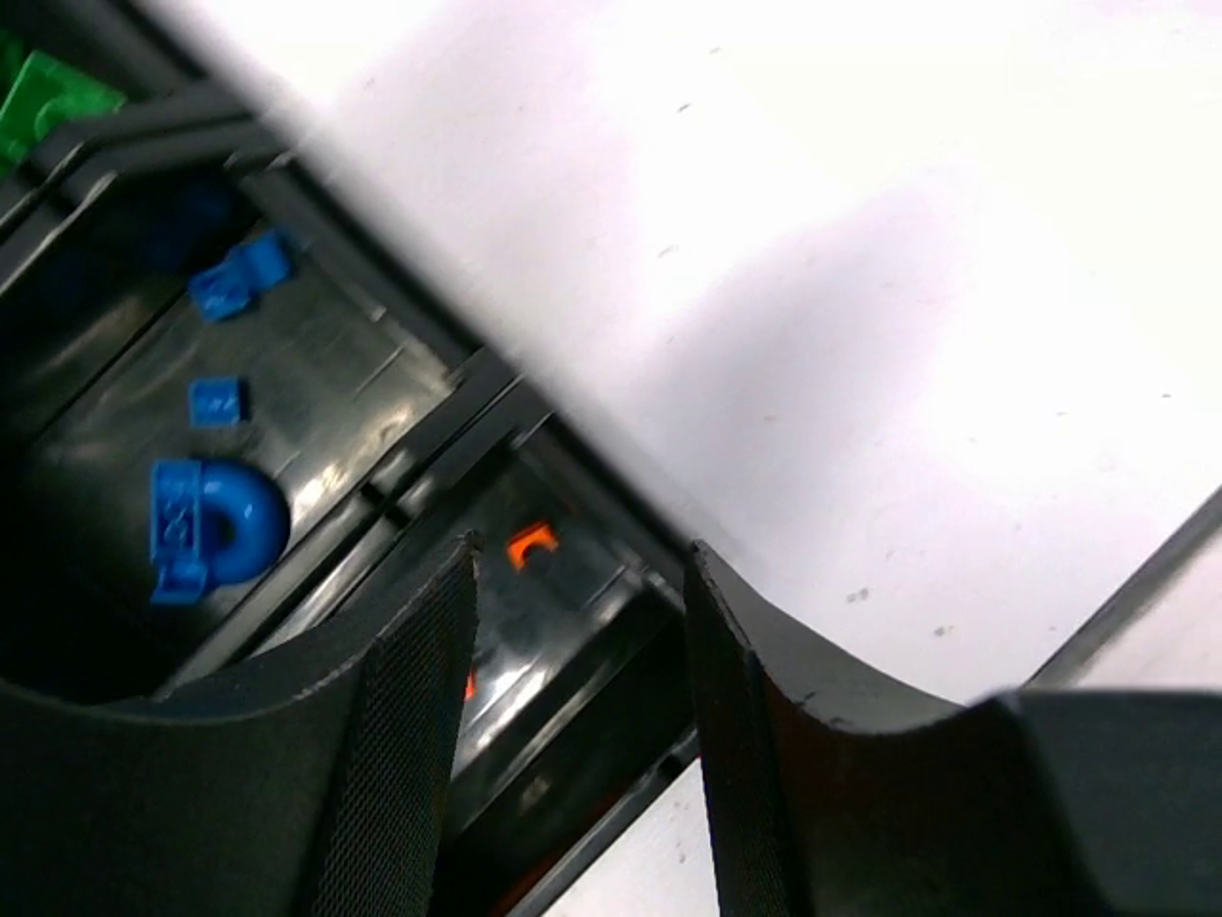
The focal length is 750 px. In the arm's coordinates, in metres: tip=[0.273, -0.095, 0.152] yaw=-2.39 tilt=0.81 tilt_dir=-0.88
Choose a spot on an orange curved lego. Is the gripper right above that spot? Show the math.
Orange curved lego: at (537, 535)
Going straight down, the gripper lands at: (571, 491)
Error right in the picture ≈ -0.012 m
Error up in the picture ≈ -0.020 m
Picture right, in the arm's axes = (cos(yaw), sin(yaw)) = (cos(-2.39), sin(-2.39)) = (-0.731, -0.683)
Picture up, in the arm's axes = (-sin(yaw), cos(yaw)) = (0.683, -0.731)
Move = error right * picture right + error up * picture up = -0.012 * (-0.731, -0.683) + (-0.020) * (0.683, -0.731) = (-0.005, 0.023) m
Target = tip + move = (0.273, -0.095) + (-0.005, 0.023) = (0.268, -0.072) m
Distance to move = sqrt((-0.005)^2 + 0.023^2) = 0.024 m
Lined up (within 0.02 m)? 0.024 >= 0.02, so no
